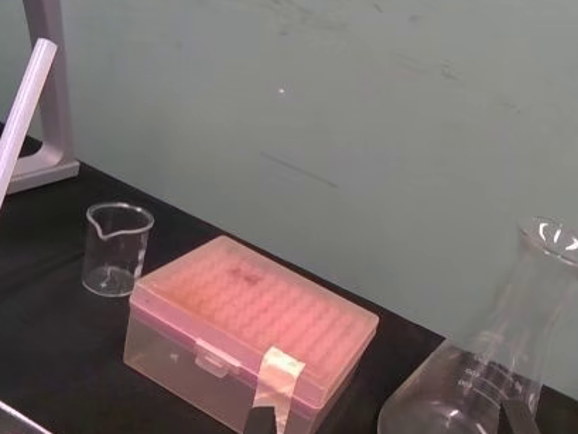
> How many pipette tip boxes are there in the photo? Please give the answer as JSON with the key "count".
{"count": 1}
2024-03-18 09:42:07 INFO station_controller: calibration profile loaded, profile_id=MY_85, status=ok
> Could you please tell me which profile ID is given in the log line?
MY_85
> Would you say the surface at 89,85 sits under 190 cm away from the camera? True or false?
true
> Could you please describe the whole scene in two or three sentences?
A black surface stands against a plain grey-green wall, with laboratory items set out on it. A small clear beaker, a translucent box with a pinkish lid and a piece of tape on its front, and a clear conical flask are lined up from left to right. At the far left, part of a pale stand and a light-coloured rod-like object can be seen.
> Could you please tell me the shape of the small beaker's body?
Roughly cylindrical, with a pouring lip
